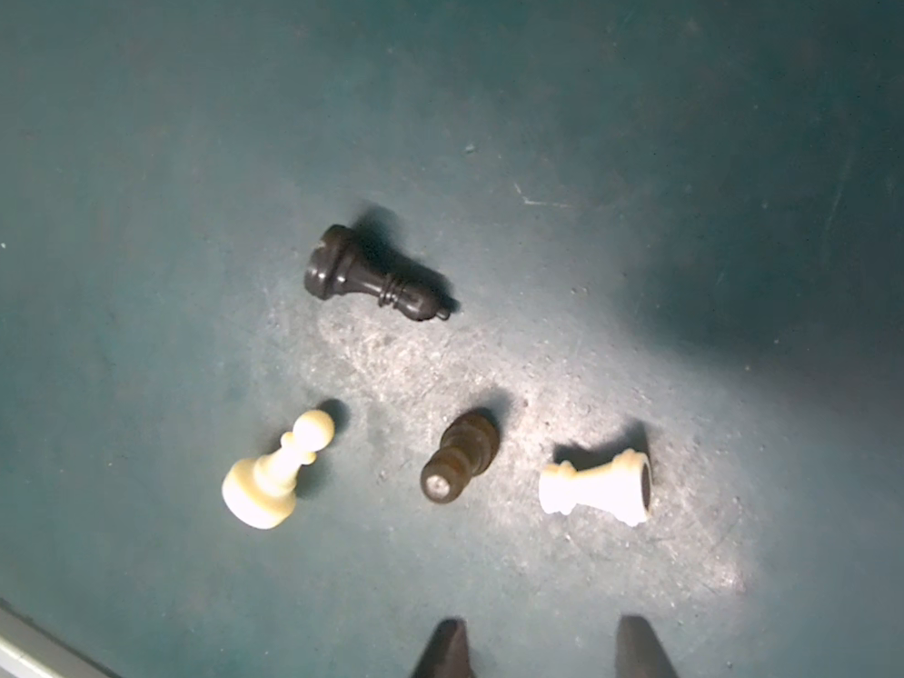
The white rook located at (600,487) sits toward which compass direction, west or east, if this photo was taken with the camera level and looking north?
Answer: east
Claim one: the white rook located at (600,487) sits left of the white pawn located at (277,478). Claim two: the white rook located at (600,487) sits right of the white pawn located at (277,478). Which claim is false, the second claim or the first claim?
Answer: the first claim
To hide the white pawn located at (277,478), which half of the photo should you cover, the right or left?
Answer: left
